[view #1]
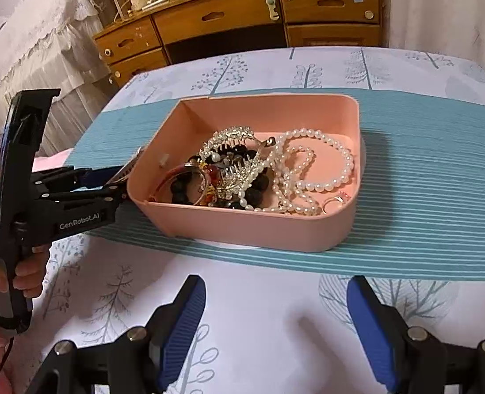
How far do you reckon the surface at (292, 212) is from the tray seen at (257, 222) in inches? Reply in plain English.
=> The actual distance between the surface at (292, 212) and the tray seen at (257, 222) is close to 1.9 in.
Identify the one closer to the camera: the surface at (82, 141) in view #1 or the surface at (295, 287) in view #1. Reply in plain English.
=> In the comparison between the surface at (82, 141) in view #1 and the surface at (295, 287) in view #1, the closer to the camera is the surface at (295, 287) in view #1.
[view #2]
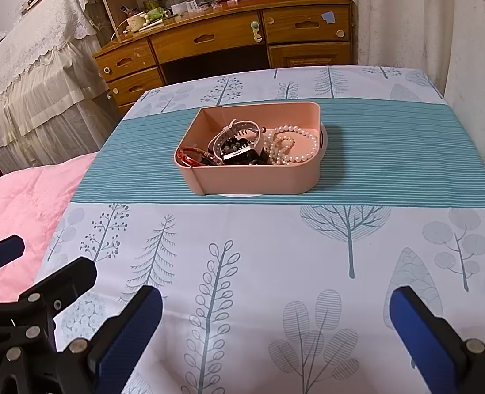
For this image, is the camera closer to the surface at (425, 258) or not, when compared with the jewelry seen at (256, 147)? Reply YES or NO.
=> YES
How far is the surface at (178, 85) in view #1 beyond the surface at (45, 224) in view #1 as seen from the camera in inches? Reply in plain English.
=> The depth of the surface at (178, 85) in view #1 minus the depth of the surface at (45, 224) in view #1 comes out to 9.9 in.
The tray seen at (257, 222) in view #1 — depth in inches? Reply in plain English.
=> In camera coordinates, the tray seen at (257, 222) in view #1 has a depth of 6.4 in.
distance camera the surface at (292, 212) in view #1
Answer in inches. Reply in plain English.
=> The distance from the camera to the surface at (292, 212) in view #1 comes out to 8.0 in.
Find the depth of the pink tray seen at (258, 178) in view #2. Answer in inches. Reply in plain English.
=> The pink tray seen at (258, 178) in view #2 lies at roughly 11.6 in from the camera.
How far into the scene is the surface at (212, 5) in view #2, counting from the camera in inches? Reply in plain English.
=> The surface at (212, 5) in view #2 lies at roughly 38.6 in from the camera.
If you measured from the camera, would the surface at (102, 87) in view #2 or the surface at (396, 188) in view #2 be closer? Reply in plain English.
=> Of the surface at (396, 188) in view #2 and the surface at (102, 87) in view #2, the one nearer the lens is the surface at (396, 188) in view #2.
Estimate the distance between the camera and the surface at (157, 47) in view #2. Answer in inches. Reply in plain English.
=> Measured from the camera, the surface at (157, 47) in view #2 is 40.1 in away.
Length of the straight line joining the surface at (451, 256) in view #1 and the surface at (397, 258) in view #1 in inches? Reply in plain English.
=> The segment joining the surface at (451, 256) in view #1 and the surface at (397, 258) in view #1 has a length of 1.7 in.
